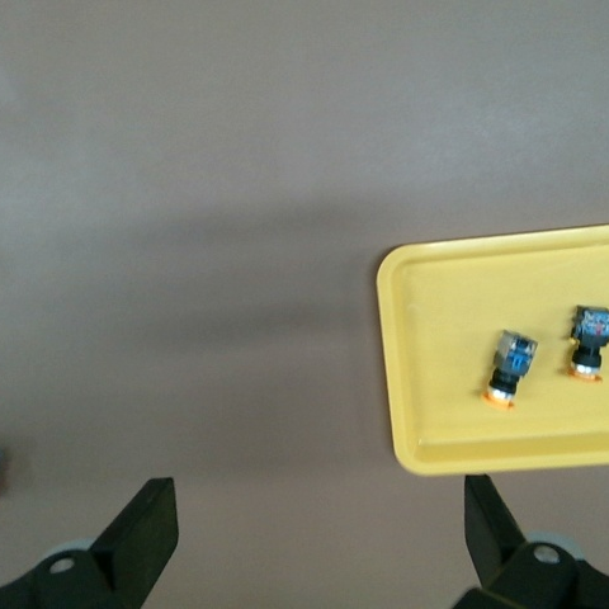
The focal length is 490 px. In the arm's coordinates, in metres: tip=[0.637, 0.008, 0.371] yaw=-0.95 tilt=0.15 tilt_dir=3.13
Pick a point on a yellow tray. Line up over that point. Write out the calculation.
Yellow tray: pixel (452, 330)
Going straight down, the gripper lands at: (371, 277)
Offset right in the image ≈ 0.089 m
Offset up in the image ≈ -0.060 m
Image right, in the arm's axes = (cos(yaw), sin(yaw)) = (cos(-0.95), sin(-0.95)) = (0.582, -0.813)
Image up, in the arm's axes = (-sin(yaw), cos(yaw)) = (0.813, 0.582)
Move = offset right * image right + offset up * image up = 0.089 * (0.582, -0.813) + (-0.060) * (0.813, 0.582) = (0.003, -0.107) m
New position = tip + move = (0.637, 0.008) + (0.003, -0.107) = (0.640, -0.099) m
Distance to move = sqrt(0.003^2 + (-0.107)^2) = 0.107 m
Lined up before the move (within 0.02 m)? 0.107 >= 0.02, so no
